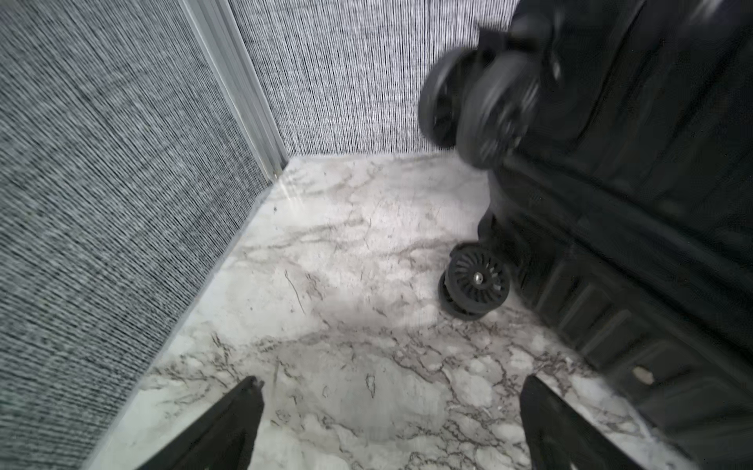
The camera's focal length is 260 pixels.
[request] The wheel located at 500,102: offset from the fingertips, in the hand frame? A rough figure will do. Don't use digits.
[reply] Right by fifty-five millimetres, then up by eighty-six millimetres, then forward by seventy-seven millimetres
